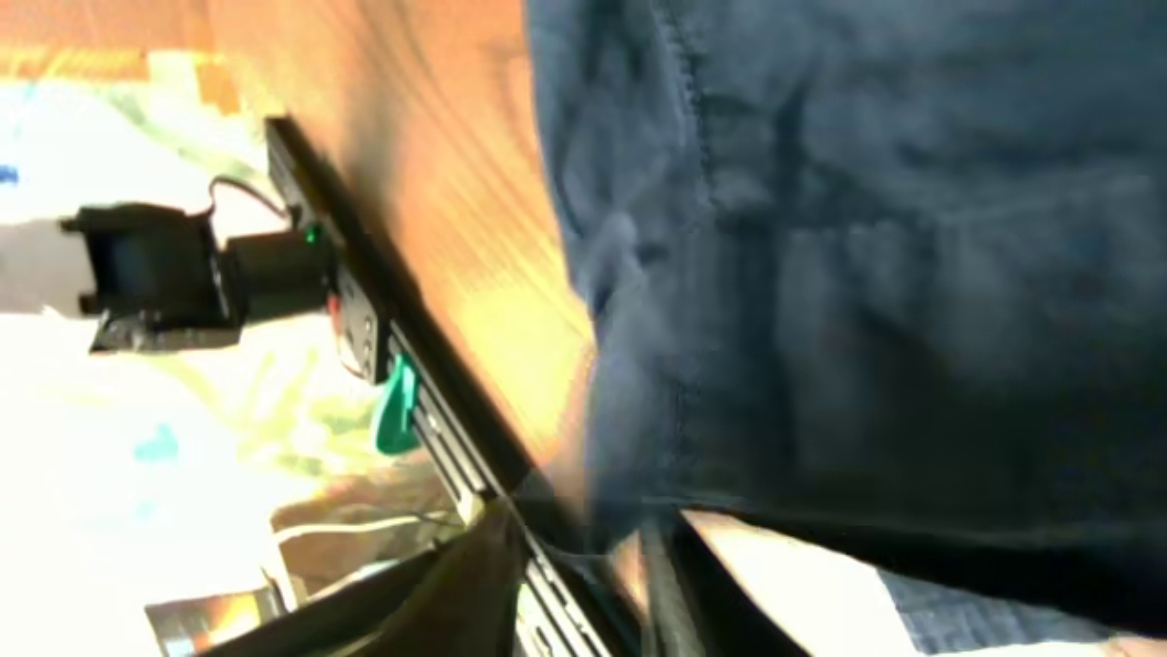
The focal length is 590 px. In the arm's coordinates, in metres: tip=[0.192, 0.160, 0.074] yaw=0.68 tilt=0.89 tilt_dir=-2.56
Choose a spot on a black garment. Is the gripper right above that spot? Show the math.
Black garment: at (857, 174)
Where the gripper would land: (846, 395)
Offset right in the picture ≈ -0.008 m
Offset up in the picture ≈ 0.052 m
Picture right, in the arm's axes = (cos(yaw), sin(yaw)) = (cos(0.68), sin(0.68)) = (0.778, 0.629)
Picture up, in the arm's axes = (-sin(yaw), cos(yaw)) = (-0.629, 0.778)
Move = offset right * picture right + offset up * picture up = -0.008 * (0.778, 0.629) + 0.052 * (-0.629, 0.778) = (-0.039, 0.035) m
New position = tip + move = (0.192, 0.160) + (-0.039, 0.035) = (0.153, 0.195) m
Length of the move = sqrt((-0.039)^2 + 0.035^2) = 0.052 m
Lined up (within 0.02 m)? 0.052 >= 0.02, so no
